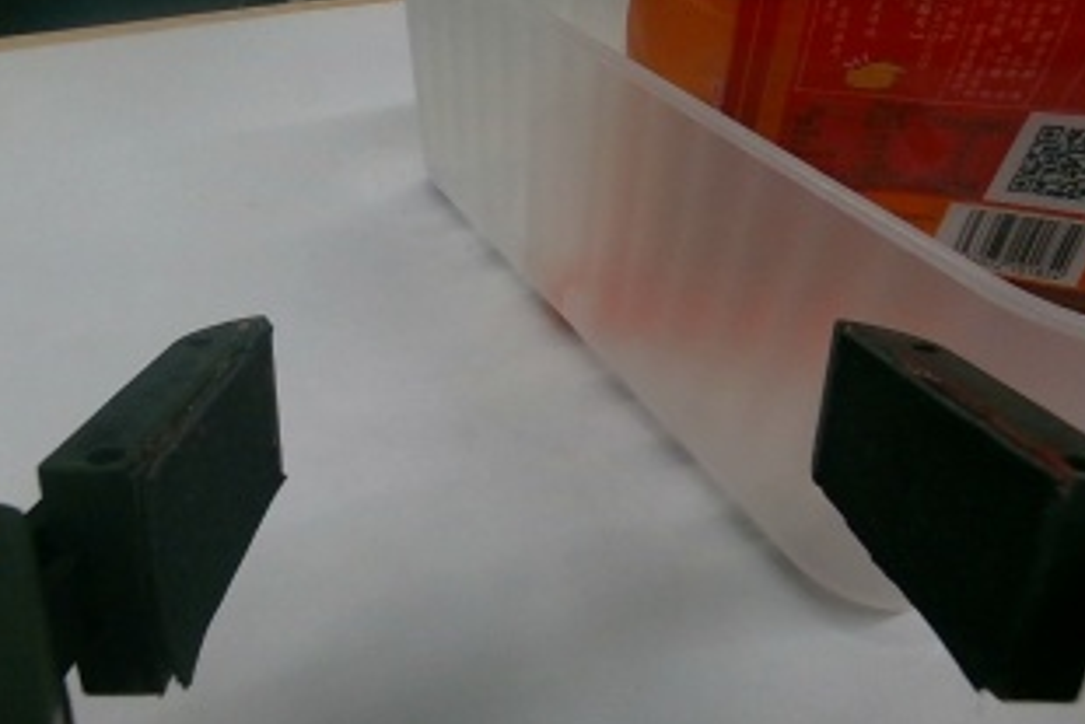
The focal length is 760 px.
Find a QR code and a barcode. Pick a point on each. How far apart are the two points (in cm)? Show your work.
QR code: pixel (1076, 155), depth ≈ 18.2 cm
Barcode: pixel (1034, 246), depth ≈ 19.5 cm
Offset in the image plane ≈ 2.1 cm
Depth offset = 19.5 - 18.2 = 1.3 cm
Straight-line distance = sqrt(offset in the image plane^2 + depth offset^2) = sqrt(2.1^2 + 1.3^2) = 2.5 cm
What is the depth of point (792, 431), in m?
0.162
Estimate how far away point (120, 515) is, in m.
0.063
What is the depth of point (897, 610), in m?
0.168
